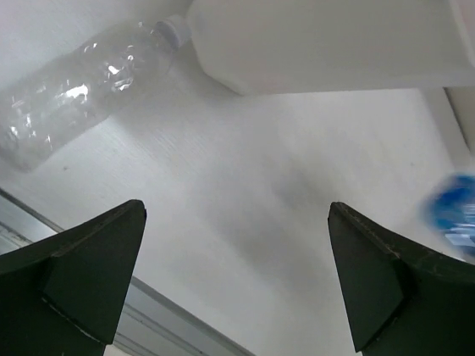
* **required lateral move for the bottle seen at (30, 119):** Left.
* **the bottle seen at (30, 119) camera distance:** 0.298 metres.
